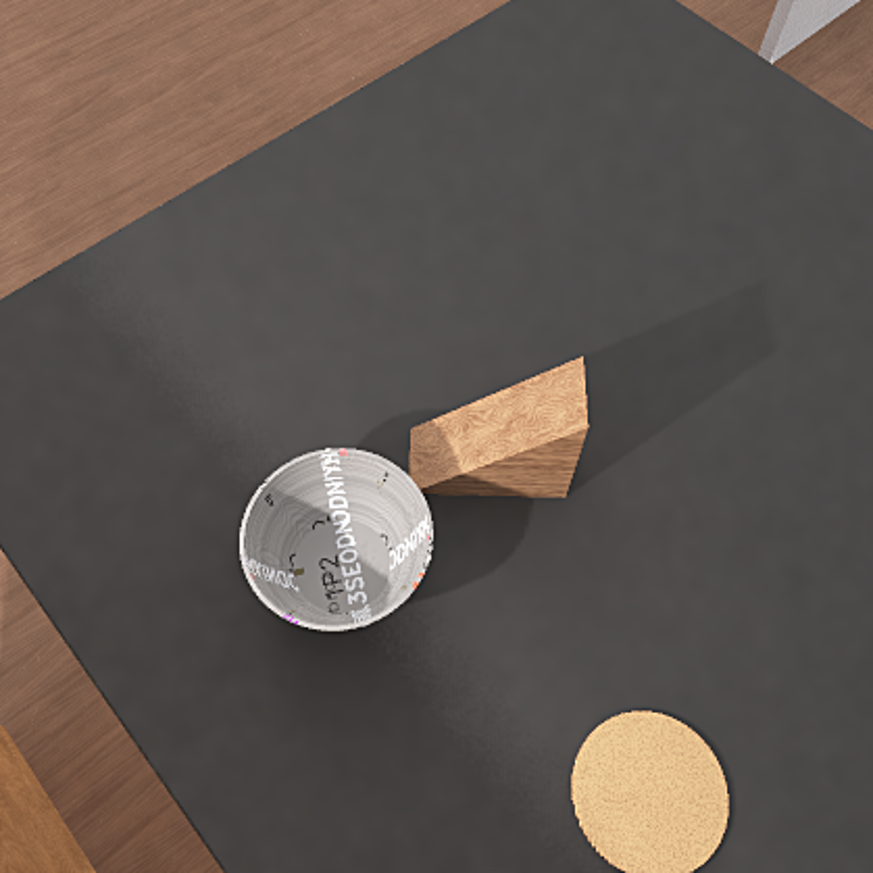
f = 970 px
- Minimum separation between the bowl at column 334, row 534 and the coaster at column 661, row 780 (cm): 15.1 centimetres
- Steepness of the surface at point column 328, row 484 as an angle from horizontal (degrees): 64°
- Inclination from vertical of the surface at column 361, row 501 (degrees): 28°
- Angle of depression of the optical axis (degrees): 62°
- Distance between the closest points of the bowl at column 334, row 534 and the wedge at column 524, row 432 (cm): 3.3 centimetres
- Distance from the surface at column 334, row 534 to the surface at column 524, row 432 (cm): 16.0 centimetres
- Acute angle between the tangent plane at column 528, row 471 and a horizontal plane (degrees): 90°
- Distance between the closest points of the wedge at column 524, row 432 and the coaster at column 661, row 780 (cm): 16.1 centimetres
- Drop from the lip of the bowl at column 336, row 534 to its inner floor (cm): 5.8 centimetres
